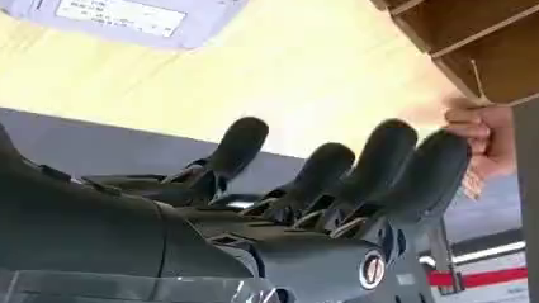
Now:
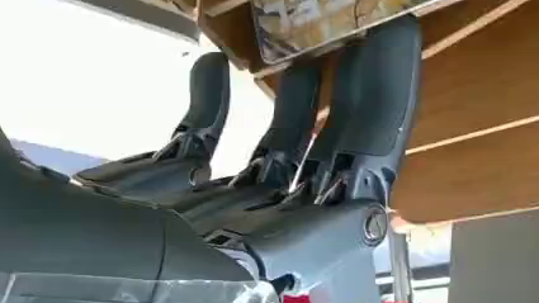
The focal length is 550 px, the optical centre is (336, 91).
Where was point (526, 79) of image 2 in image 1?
out of view
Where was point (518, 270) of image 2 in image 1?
out of view
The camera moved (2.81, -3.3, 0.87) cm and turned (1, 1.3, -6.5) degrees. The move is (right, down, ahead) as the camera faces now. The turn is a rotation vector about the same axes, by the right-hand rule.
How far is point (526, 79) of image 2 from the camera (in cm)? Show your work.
In image 1: out of view, so can't triangulate
Depth by eye ≈ 16.3 cm
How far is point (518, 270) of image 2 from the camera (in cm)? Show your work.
In image 1: out of view, so can't triangulate
Depth by eye ≈ 25.7 cm
